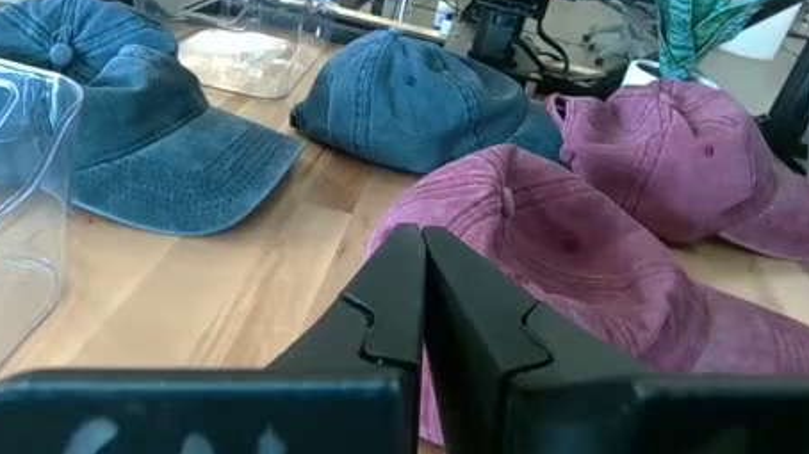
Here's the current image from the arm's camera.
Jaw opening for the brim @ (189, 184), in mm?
73 mm.
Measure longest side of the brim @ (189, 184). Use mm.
125 mm.
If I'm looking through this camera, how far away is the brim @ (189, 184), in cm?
37.4 cm.
